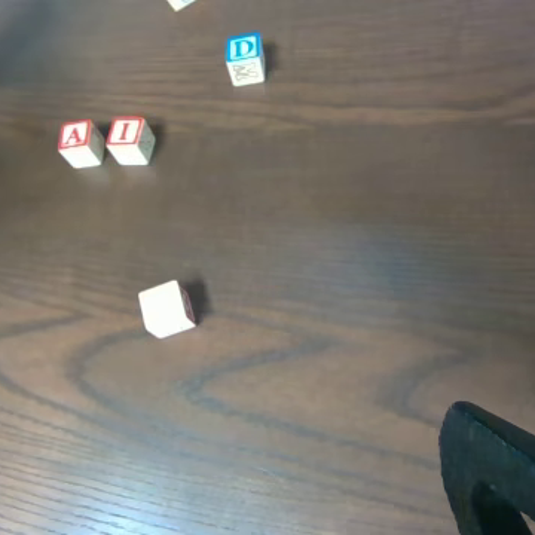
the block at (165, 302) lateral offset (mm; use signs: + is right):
-26
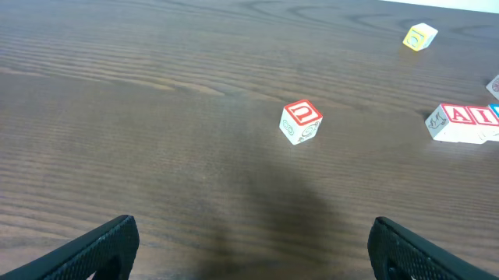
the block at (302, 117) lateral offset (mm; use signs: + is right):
51
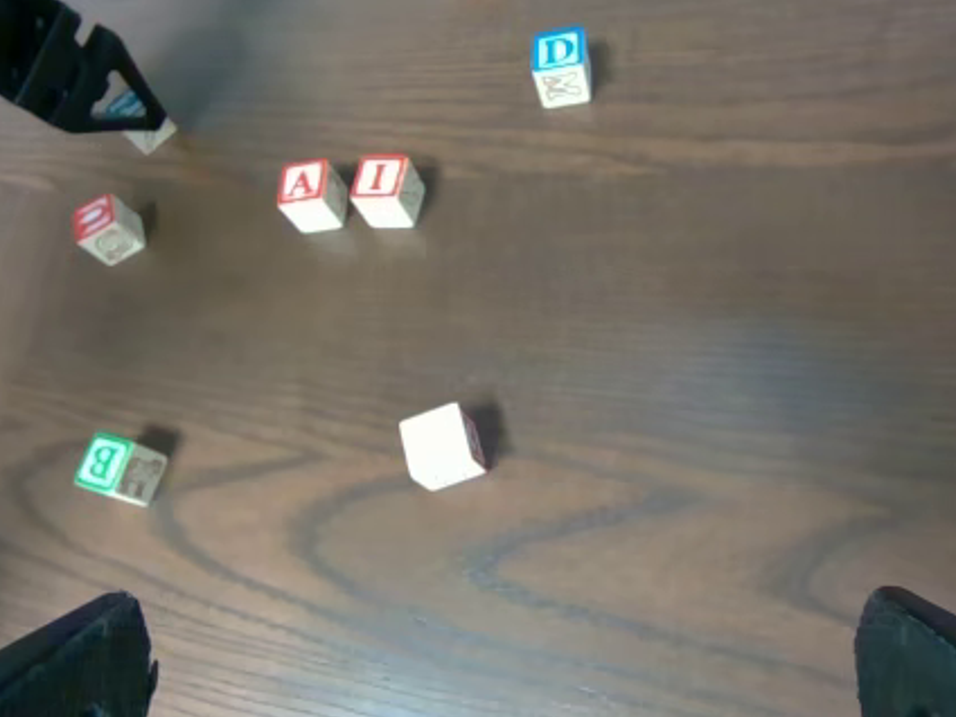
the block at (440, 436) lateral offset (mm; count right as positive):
-26
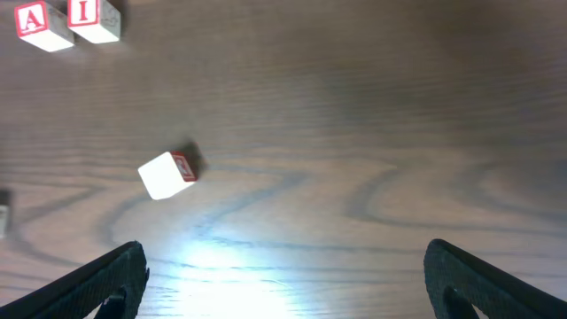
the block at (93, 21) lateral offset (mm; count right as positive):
-168
